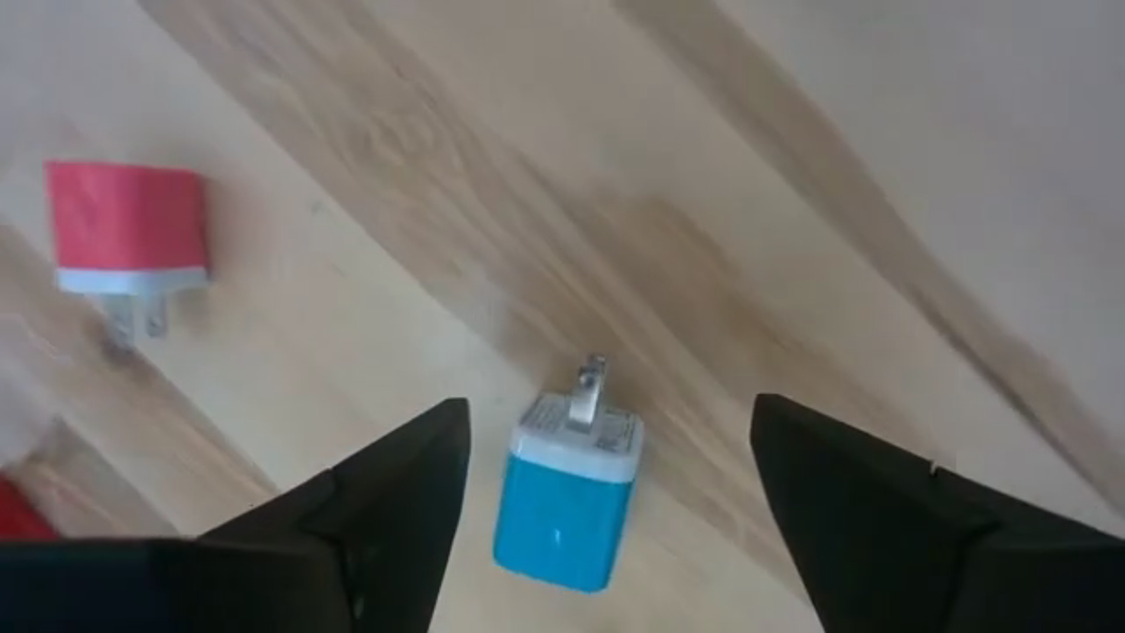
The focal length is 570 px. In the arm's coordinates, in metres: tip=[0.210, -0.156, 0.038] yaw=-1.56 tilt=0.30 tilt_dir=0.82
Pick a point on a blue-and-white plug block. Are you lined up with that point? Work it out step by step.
Blue-and-white plug block: pixel (566, 493)
Spot straight below the gripper: (649, 354)
Gap right in the picture ~ -0.018 m
Gap up in the picture ~ -0.032 m
Picture right, in the arm's axes = (cos(yaw), sin(yaw)) = (cos(-1.56), sin(-1.56)) = (0.011, -1.000)
Picture up, in the arm's axes = (-sin(yaw), cos(yaw)) = (1.000, 0.011)
Move = gap right * picture right + gap up * picture up = -0.018 * (0.011, -1.000) + (-0.032) * (1.000, 0.011) = (-0.032, 0.018) m
Target = tip + move = (0.210, -0.156) + (-0.032, 0.018) = (0.178, -0.138) m
Distance to move = sqrt((-0.032)**2 + 0.018**2) = 0.037 m
Lined up (within 0.02 m)? 0.037 >= 0.02, so no
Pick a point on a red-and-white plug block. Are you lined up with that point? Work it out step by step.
Red-and-white plug block: pixel (129, 229)
Spot straight below the gripper: (649, 354)
Gap right in the picture ~ -0.142 m
Gap up in the picture ~ 0.038 m
Picture right, in the arm's axes = (cos(yaw), sin(yaw)) = (cos(-1.56), sin(-1.56)) = (0.011, -1.000)
Picture up, in the arm's axes = (-sin(yaw), cos(yaw)) = (1.000, 0.011)
Move = gap right * picture right + gap up * picture up = -0.142 * (0.011, -1.000) + 0.038 * (1.000, 0.011) = (0.036, 0.142) m
Target = tip + move = (0.210, -0.156) + (0.036, 0.142) = (0.246, -0.014) m
Distance to move = sqrt(0.036**2 + 0.142**2) = 0.146 m
Lined up (within 0.02 m)? 0.146 >= 0.02, so no
